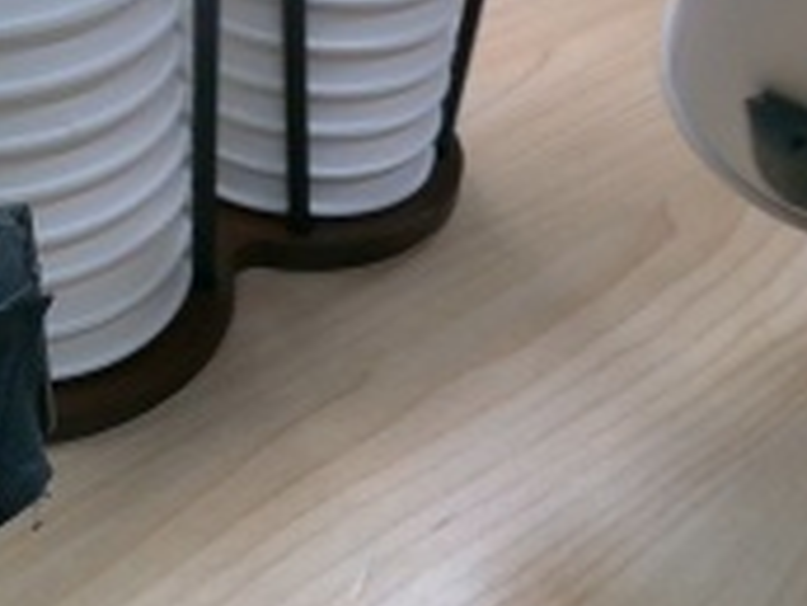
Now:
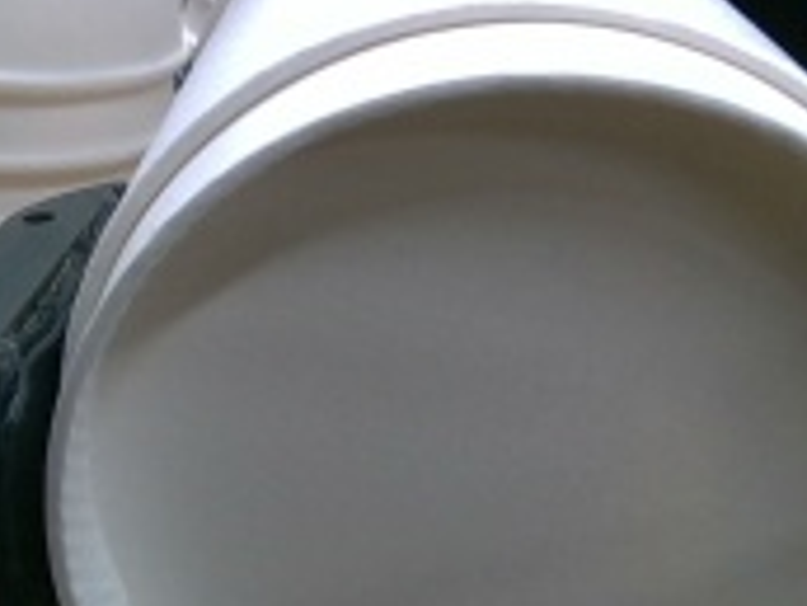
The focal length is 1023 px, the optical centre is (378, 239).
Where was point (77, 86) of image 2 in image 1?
out of view
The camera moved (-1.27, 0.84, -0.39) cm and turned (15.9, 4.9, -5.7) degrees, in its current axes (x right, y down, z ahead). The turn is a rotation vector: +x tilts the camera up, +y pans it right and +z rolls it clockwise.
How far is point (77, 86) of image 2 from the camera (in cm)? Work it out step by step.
In image 1: out of view, so can't triangulate
Depth ≈ 18.7 cm
